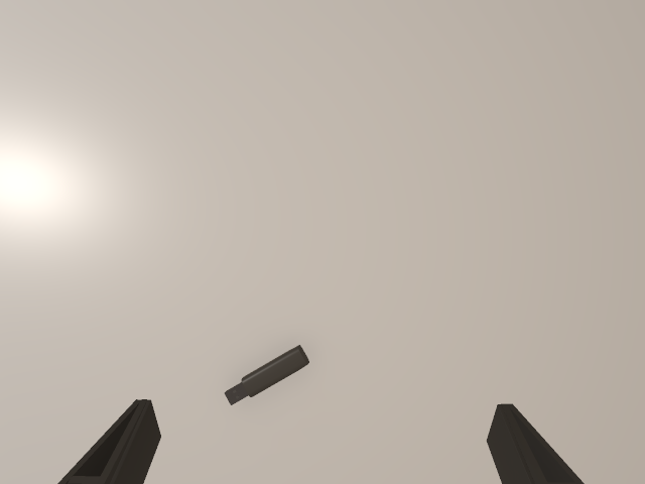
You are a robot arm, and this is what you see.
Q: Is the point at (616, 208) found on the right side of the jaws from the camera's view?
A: Yes
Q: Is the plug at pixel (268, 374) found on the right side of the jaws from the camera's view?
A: No
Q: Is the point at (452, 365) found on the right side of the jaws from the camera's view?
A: Yes
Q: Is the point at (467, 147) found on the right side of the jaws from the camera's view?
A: Yes
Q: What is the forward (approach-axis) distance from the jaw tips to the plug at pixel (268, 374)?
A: 8.5 cm or so.
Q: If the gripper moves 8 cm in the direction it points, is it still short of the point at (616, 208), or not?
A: Yes
